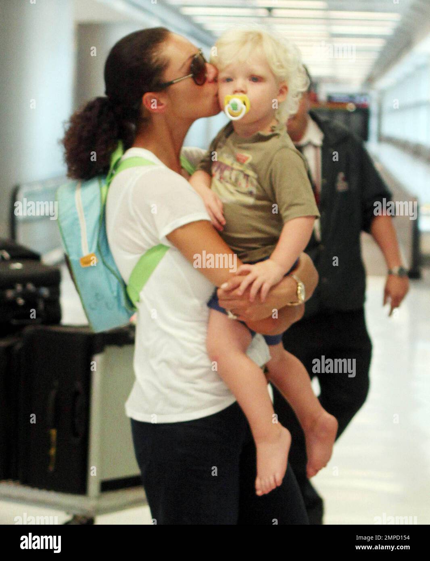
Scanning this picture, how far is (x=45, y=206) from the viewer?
1034cm

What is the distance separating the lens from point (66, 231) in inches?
69.1

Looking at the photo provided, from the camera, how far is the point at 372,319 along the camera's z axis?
27.3 ft

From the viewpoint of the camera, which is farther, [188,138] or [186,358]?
[188,138]

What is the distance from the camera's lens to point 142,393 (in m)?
1.75

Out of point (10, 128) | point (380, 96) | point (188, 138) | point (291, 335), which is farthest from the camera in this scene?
point (380, 96)

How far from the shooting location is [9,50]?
9.31m

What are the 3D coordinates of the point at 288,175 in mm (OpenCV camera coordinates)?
(164, -234, 1687)

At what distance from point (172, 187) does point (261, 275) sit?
0.90 feet

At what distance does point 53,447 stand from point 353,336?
1.43m

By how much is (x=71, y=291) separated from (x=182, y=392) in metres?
7.85

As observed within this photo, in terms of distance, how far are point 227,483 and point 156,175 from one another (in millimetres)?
721

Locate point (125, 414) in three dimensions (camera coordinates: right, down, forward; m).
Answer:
(-0.40, 0.60, 3.41)

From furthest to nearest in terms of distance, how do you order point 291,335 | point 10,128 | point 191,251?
point 10,128 > point 291,335 > point 191,251

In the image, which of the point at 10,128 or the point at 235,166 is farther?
the point at 10,128

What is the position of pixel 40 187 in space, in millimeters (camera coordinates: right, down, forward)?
(-2230, -1183, 9688)

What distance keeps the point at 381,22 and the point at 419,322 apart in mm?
15018

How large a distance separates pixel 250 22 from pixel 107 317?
2.60 feet

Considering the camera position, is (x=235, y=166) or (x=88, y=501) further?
(x=88, y=501)

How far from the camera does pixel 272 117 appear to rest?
180 cm

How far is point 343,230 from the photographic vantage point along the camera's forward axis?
3.18m

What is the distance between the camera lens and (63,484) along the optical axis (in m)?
3.43

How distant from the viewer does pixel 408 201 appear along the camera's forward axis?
38.7ft
